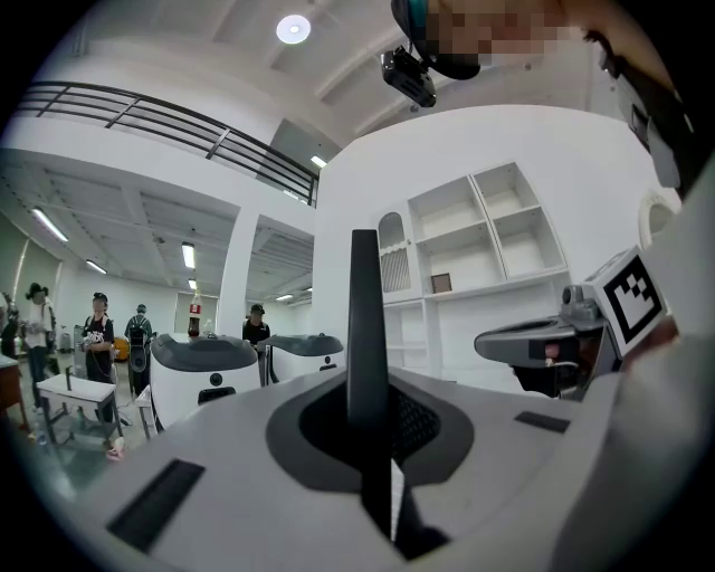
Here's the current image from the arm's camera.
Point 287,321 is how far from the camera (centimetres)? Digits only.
619
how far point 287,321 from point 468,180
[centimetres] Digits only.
674
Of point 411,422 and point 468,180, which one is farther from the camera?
point 468,180
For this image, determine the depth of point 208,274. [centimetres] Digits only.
315
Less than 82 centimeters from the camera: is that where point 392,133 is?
No
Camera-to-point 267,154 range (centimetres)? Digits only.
200
